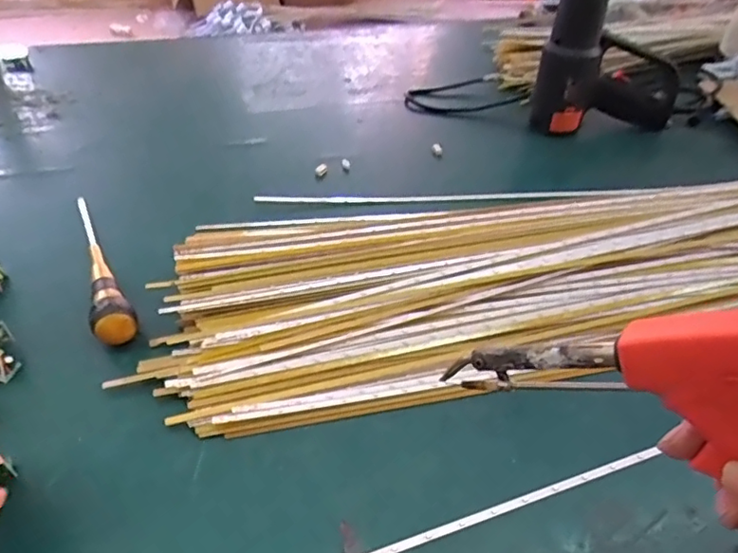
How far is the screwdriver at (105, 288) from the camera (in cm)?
55.1
